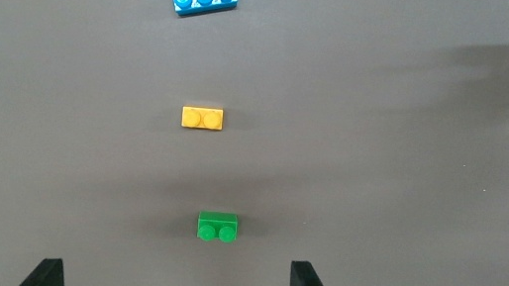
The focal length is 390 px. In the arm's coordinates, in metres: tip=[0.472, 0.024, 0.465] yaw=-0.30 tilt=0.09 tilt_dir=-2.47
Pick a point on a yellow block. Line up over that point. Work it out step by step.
Yellow block: pixel (196, 117)
Going straight down, the gripper lands at: (211, 117)
Error right in the image ≈ -0.022 m
Error up in the image ≈ 0.001 m
Image right, in the arm's axes = (cos(yaw), sin(yaw)) = (cos(-0.30), sin(-0.30)) = (0.955, -0.296)
Image up, in the arm's axes = (-sin(yaw), cos(yaw)) = (0.296, 0.955)
Move = error right × image right + error up × image up = -0.022 × (0.955, -0.296) + 0.001 × (0.296, 0.955) = (-0.021, 0.007) m
Goal = tip + move = (0.472, 0.024) + (-0.021, 0.007) = (0.451, 0.031) m
Distance to move = √((-0.021)² + 0.007²) = 0.022 m
Lined up already (within 0.02 m)? 0.022 ≥ 0.02, so no
